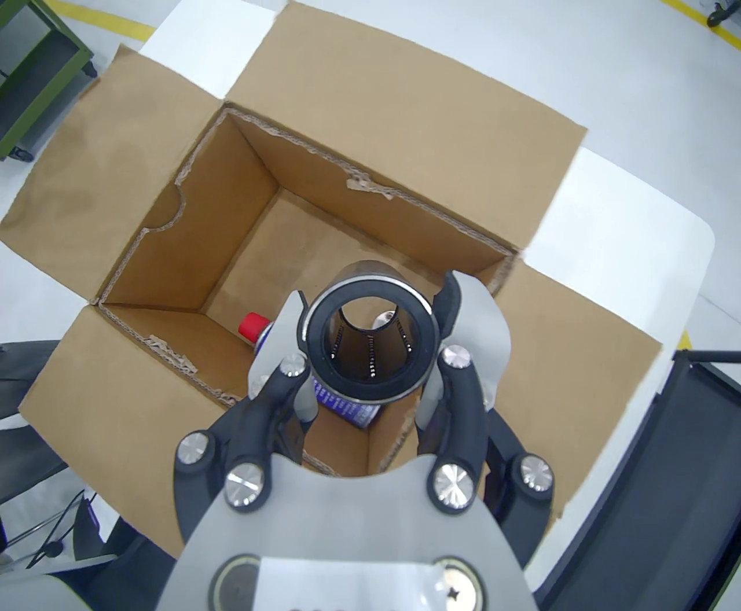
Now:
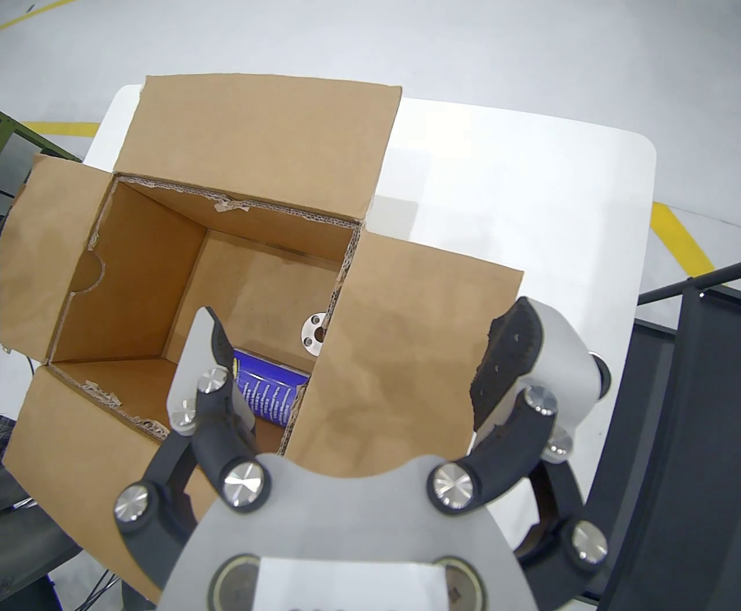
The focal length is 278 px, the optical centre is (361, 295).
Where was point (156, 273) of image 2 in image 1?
[223, 223]
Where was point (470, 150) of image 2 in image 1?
[567, 188]
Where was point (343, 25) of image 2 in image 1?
out of view
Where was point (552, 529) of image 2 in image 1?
on the gripper
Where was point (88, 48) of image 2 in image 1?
out of view
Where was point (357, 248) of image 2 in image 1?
[510, 277]
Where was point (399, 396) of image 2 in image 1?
[525, 428]
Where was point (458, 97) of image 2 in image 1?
hidden
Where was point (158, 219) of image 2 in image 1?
[245, 166]
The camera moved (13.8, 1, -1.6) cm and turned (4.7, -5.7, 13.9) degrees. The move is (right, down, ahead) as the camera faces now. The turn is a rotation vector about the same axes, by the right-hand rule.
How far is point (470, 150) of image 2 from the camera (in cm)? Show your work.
Same point in image 1: (567, 188)
Lens distortion: too large to triangulate
Depth by eye ≈ 37.9 cm
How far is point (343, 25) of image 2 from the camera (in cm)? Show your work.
Same point in image 1: out of view, so can't triangulate
Depth by eye ≈ 131.1 cm
